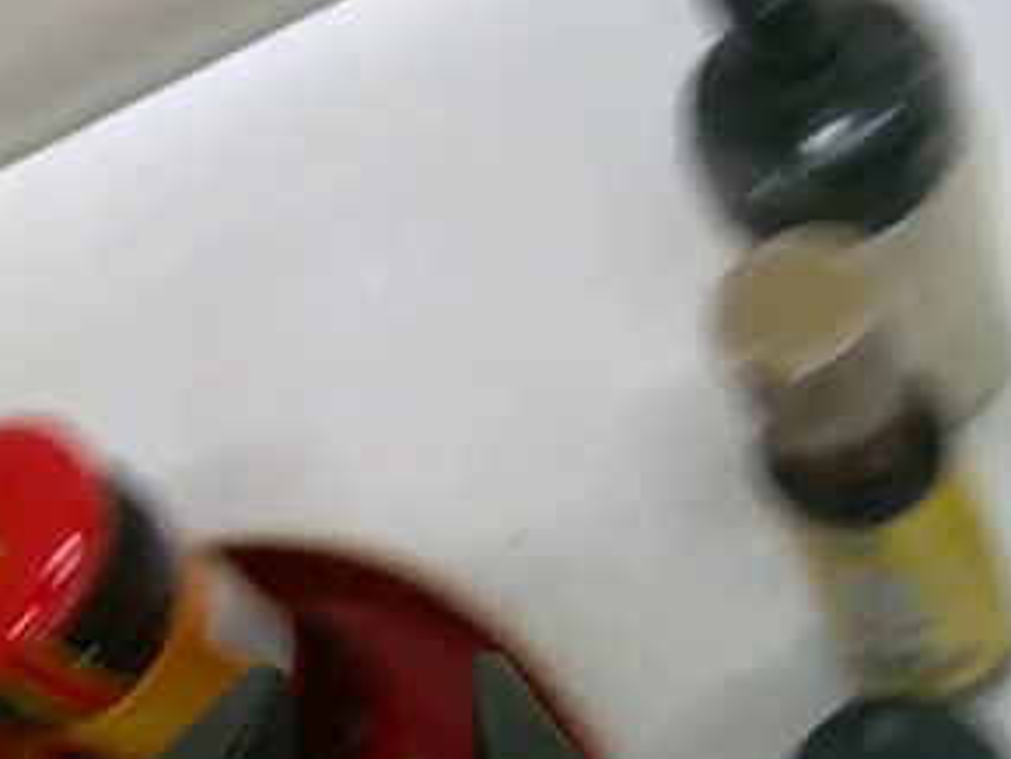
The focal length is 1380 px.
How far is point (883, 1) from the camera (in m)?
0.287
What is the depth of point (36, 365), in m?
0.545
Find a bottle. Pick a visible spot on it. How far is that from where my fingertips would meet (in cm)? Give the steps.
Where the fingertips would meet: at (376, 691), depth ≈ 14.9 cm
Bottle: at (872, 484), depth ≈ 25.1 cm
Ahead = object depth - fingertip depth = 25.1 - 14.9 = 10.2 cm
Right of the fingertips ≈ 8.7 cm
Down from the fingertips ≈ -2.4 cm
Straight-line distance = √(ahead² + right² + down²) = √(10.2² + 8.7² + (-2.4)²) = 13.6 cm
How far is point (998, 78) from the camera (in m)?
0.404
